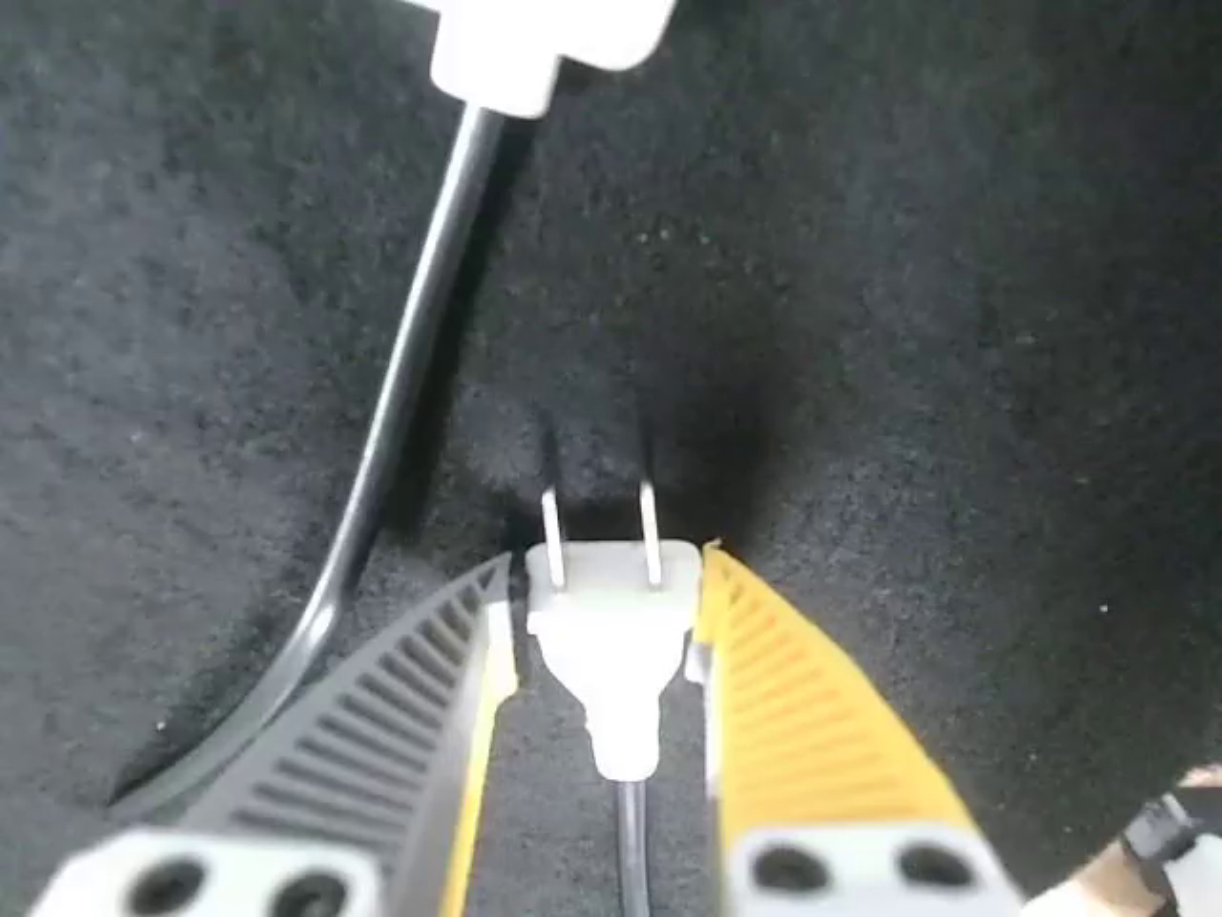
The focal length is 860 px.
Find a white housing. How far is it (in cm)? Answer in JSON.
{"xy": [548, 44], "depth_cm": 8.4}
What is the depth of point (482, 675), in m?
0.104
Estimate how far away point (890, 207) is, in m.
0.102
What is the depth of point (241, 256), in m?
0.103
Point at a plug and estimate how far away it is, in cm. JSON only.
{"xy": [606, 642], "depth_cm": 11.2}
